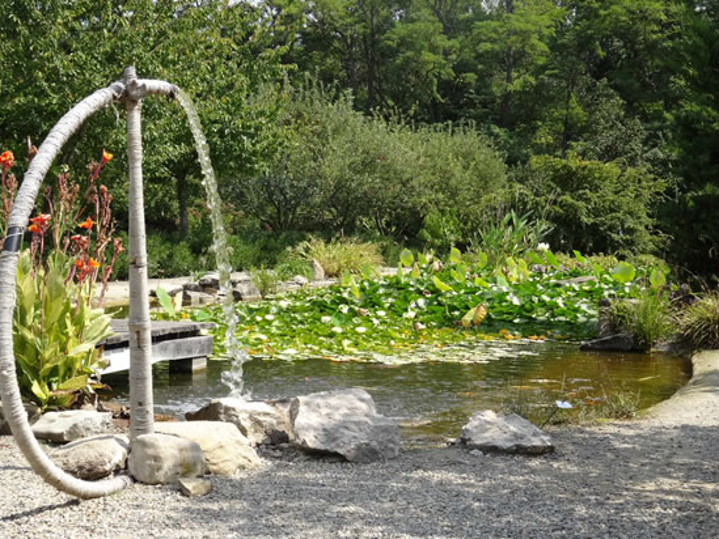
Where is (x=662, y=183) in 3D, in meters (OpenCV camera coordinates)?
(7.90, -2.24, 21.33)

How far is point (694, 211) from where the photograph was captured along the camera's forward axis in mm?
9832

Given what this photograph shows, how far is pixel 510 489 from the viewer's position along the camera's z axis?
12.0 ft

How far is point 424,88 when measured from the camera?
1622 inches

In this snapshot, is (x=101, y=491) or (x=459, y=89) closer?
(x=101, y=491)

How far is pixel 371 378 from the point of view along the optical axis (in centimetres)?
712

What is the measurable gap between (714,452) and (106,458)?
10.3 ft

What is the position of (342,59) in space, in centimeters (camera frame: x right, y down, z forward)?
(-91, -1120, 4335)

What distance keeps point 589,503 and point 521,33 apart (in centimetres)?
3824

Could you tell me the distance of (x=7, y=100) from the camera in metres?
13.9

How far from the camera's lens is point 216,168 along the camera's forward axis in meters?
17.9

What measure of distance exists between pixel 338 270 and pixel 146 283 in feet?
43.2

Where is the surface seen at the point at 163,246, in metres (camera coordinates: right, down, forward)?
(-4.18, -0.49, 17.21)

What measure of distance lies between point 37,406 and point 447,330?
5734 mm

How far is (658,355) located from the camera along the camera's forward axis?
8608mm

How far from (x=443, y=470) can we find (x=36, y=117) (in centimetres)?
1187

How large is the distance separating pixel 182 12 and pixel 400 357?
13.0 metres

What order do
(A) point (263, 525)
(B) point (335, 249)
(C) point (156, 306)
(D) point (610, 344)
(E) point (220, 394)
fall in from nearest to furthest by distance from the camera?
(A) point (263, 525) < (E) point (220, 394) < (D) point (610, 344) < (C) point (156, 306) < (B) point (335, 249)

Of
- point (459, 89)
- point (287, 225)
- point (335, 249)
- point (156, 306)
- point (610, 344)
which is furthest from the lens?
point (459, 89)

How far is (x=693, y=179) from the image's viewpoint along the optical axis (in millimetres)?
10090

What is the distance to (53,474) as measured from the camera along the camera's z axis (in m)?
3.18

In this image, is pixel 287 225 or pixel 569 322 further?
pixel 287 225

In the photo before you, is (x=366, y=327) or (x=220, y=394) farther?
(x=366, y=327)
